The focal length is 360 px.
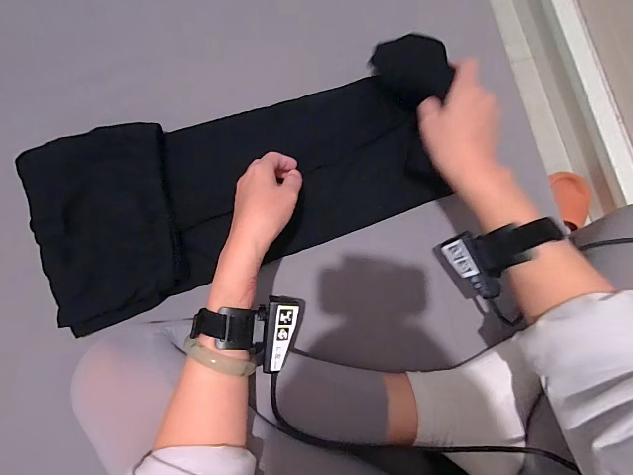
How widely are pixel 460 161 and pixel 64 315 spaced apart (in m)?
0.49

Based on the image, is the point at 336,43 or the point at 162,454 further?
the point at 336,43

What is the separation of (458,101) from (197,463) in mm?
405

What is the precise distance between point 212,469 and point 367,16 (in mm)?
794

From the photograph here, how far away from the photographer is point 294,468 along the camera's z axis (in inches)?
14.12

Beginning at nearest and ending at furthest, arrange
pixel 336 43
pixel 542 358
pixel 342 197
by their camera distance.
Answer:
pixel 542 358, pixel 342 197, pixel 336 43

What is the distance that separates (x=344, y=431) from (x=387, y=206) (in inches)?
10.42

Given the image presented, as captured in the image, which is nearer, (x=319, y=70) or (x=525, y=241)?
(x=525, y=241)

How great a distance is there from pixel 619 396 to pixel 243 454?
0.923 feet

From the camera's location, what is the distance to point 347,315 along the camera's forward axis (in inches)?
17.74

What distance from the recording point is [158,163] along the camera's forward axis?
43.0 cm

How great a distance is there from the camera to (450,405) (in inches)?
16.36

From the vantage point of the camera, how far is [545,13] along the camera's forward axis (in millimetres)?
912

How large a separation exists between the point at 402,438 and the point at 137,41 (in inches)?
42.17

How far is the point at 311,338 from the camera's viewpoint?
44.3cm

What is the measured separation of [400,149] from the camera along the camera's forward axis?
463 millimetres

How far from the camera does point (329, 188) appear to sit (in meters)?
0.47

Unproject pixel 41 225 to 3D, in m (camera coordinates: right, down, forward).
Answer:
(-0.361, -0.015, 0.428)

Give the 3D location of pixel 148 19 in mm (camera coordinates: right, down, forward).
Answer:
(-444, -575, 891)

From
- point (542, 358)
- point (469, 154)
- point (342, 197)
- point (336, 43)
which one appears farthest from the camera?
point (336, 43)

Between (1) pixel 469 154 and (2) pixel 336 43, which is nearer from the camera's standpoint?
(1) pixel 469 154

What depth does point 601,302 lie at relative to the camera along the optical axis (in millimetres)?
296

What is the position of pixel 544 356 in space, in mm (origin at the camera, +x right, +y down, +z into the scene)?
(188, 99, 321)
